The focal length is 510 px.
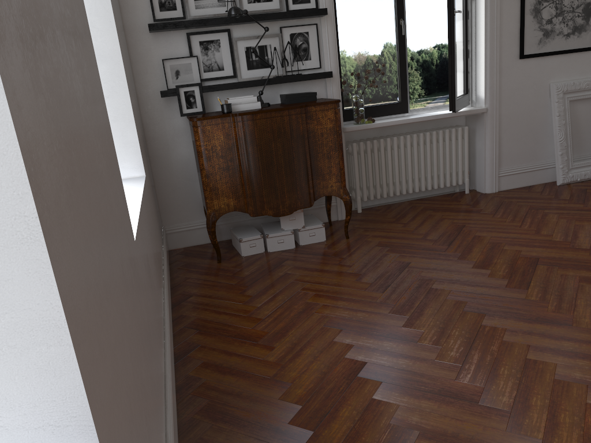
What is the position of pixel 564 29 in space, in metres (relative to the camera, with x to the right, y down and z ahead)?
(2.73, -2.06, 5.19)

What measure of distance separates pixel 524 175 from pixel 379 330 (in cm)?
350

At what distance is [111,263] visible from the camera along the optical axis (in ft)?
4.48

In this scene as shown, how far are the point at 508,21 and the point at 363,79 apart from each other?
59.8 inches

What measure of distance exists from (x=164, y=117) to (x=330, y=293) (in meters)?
2.22

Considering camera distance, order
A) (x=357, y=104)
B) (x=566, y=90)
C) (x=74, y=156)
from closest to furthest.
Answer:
1. (x=74, y=156)
2. (x=357, y=104)
3. (x=566, y=90)

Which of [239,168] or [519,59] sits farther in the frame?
[519,59]

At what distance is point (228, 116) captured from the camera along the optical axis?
398 cm

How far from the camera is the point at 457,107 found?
488 cm

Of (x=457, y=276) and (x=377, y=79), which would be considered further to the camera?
(x=377, y=79)

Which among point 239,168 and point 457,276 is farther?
point 239,168

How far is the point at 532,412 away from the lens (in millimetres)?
2138

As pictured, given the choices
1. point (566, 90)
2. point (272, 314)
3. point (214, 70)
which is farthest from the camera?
point (566, 90)

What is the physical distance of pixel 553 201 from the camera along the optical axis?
4941 millimetres

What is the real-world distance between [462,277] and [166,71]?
115 inches

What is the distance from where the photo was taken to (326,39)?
4622 millimetres

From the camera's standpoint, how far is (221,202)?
416 centimetres

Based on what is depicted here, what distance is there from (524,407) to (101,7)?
3.28 m

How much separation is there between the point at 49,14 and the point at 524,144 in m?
5.28

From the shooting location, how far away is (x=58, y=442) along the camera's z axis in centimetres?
86

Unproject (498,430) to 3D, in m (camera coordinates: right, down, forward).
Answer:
(0.82, 0.79, 2.06)

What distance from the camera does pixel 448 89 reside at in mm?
8654

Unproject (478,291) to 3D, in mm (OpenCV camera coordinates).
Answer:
(1169, 374, 3276)
